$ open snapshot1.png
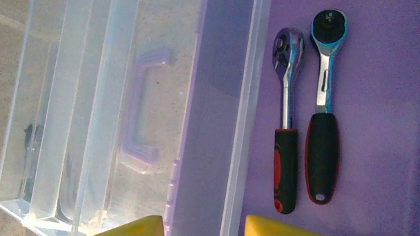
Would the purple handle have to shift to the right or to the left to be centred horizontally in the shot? Right.
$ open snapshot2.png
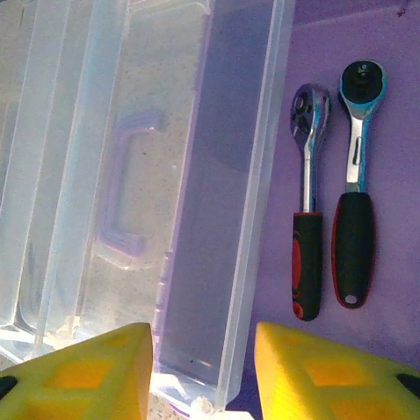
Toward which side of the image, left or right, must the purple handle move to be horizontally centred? Right.
